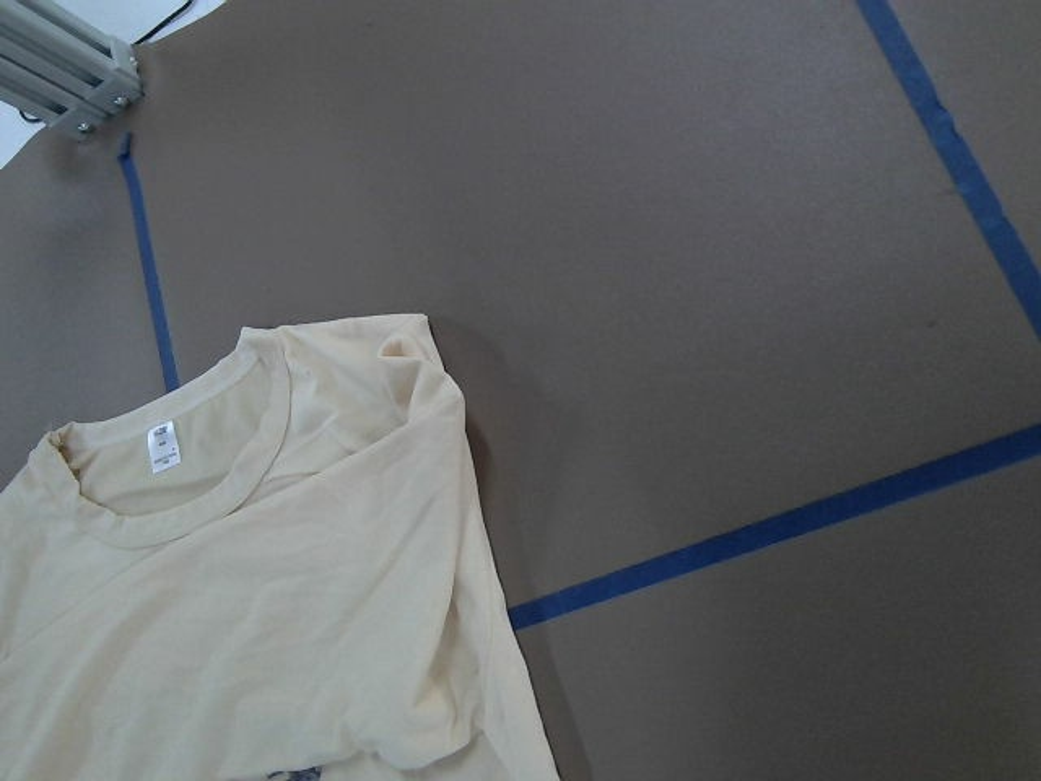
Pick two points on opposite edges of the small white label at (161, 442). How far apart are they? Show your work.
Physical size: about 2.6 cm
Opposite edges: (159, 425), (166, 468)
Size in pixels = sqrt((166 - 159)^2 + (468 - 425)^2) = 44 px
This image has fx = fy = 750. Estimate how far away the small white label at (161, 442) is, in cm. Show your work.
Depth = focal length * physical size / size in pixels = 750 * 2.6 / 44 = 44.3 cm
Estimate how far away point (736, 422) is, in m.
0.304
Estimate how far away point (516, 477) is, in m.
0.338
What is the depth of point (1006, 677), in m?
0.255
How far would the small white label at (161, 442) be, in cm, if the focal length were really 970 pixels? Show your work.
Depth = focal length * physical size / size in pixels = 970 * 2.6 / 44 = 57.3 cm
